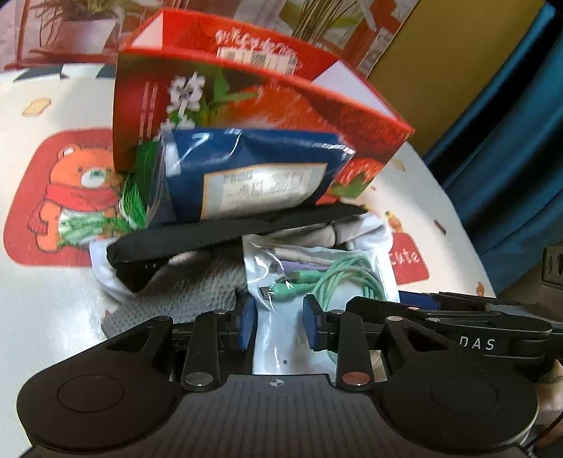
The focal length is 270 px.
**Question:** For this image, determine the depth of the spot at <129, 111>. A rough figure will do.
**Answer:** The distance from the camera to the spot at <129, 111> is 160 mm.

**Question:** What's the straight distance from the spot at <279, 441> over to the spot at <490, 181>? A rough figure will do.
**Answer:** The spot at <490, 181> lies at a distance from the spot at <279, 441> of about 664 mm.

**Question:** How far does the camera sit from the spot at <368, 35>? A rough figure will do.
**Answer:** Seen from the camera, the spot at <368, 35> lies at a depth of 495 mm.

**Question:** Where along the depth axis is the spot at <59, 160>, counting from the camera? A rough figure will do.
**Answer:** The depth of the spot at <59, 160> is 181 mm.

**Question:** Which is farther from the spot the photo was taken from, the spot at <398, 208> or the spot at <184, 329>?
**Answer:** Ranking the spot at <398, 208> and the spot at <184, 329> by depth, the farther comes out as the spot at <398, 208>.

**Question:** Please determine whether the spot at <490, 181> is closer to the camera than the spot at <279, 441>.
**Answer:** no

